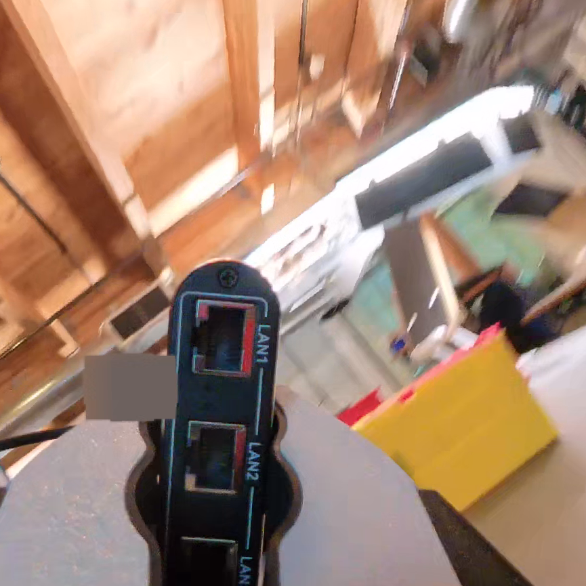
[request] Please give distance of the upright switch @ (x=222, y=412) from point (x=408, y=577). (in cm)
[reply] 4.6
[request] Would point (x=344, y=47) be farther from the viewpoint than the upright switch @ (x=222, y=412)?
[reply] yes
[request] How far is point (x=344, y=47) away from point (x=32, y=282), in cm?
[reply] 339.4
